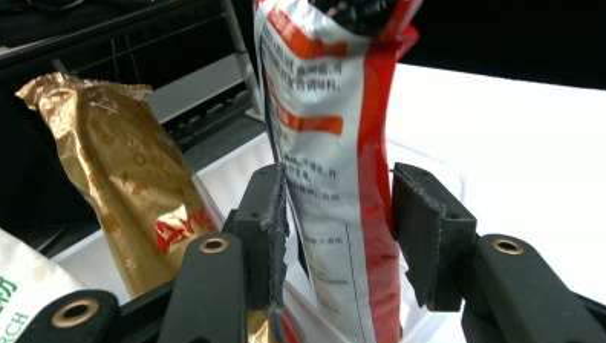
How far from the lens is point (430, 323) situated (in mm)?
186

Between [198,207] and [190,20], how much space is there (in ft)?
5.303

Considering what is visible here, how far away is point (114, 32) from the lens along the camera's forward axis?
0.839 metres

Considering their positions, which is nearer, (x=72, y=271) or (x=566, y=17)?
(x=72, y=271)

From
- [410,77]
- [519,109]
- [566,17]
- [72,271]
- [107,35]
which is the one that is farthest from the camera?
[107,35]

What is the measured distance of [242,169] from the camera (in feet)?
0.724

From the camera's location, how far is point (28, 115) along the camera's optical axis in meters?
1.021

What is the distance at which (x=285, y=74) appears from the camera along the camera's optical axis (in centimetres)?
7.9

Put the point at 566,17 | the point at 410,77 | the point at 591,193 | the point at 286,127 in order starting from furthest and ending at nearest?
1. the point at 566,17
2. the point at 410,77
3. the point at 591,193
4. the point at 286,127

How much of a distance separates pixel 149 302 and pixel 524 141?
0.341m

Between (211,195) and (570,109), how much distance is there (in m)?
0.355

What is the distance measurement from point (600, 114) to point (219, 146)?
1.588 metres

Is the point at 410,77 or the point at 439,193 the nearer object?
the point at 439,193

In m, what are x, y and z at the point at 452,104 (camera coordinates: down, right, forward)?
(-0.077, 0.172, 0.377)

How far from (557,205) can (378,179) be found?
23.6 cm

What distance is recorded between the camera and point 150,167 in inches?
5.57

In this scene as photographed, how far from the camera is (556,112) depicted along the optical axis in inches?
12.86

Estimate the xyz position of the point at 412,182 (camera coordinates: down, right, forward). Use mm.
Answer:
(3, 29, 87)

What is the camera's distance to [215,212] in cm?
16.6

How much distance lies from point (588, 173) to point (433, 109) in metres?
0.159

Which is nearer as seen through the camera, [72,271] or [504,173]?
[72,271]

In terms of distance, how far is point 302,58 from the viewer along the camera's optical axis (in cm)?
7.4

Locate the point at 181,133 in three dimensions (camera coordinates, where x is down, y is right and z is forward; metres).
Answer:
(-0.214, -0.693, 1.907)
